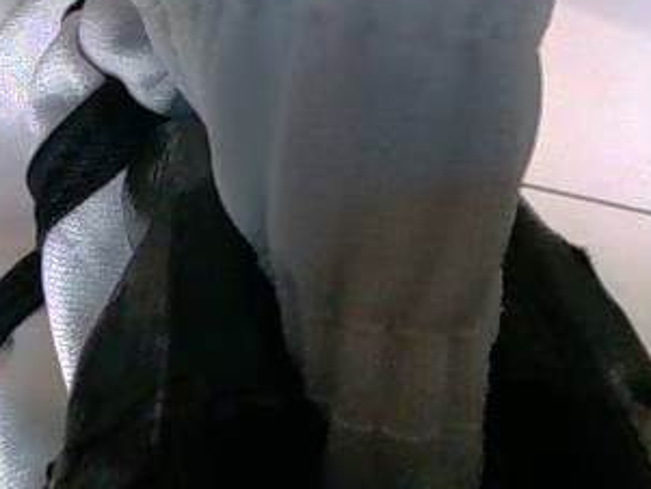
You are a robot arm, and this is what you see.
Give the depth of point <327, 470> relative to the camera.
Depth: 6.3 cm.
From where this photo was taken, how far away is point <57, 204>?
The camera is 9.5 cm from point <57, 204>.
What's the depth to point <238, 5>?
Point <238, 5> sits about 6.0 cm away.
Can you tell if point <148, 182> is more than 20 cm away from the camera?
no
